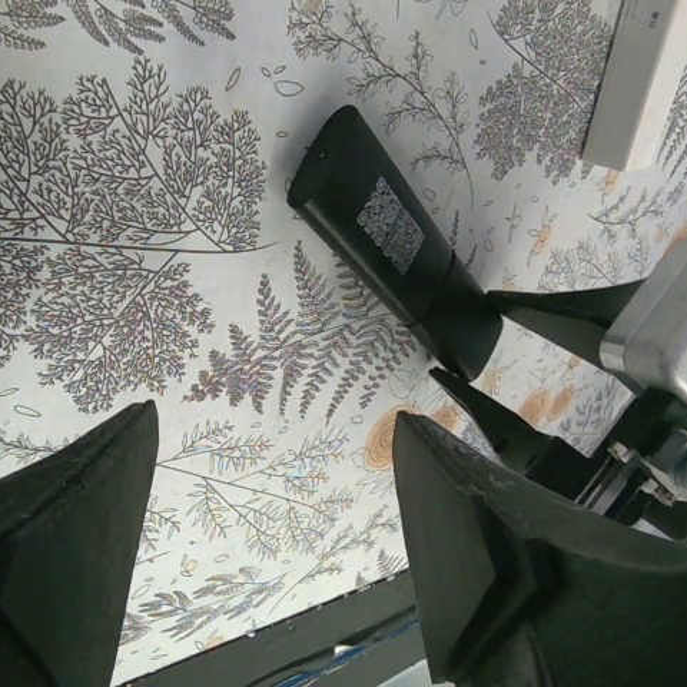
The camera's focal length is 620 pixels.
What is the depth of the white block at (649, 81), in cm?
28.8
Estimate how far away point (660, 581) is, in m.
0.046
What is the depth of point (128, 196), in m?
0.177
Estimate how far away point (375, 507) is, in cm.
34.6
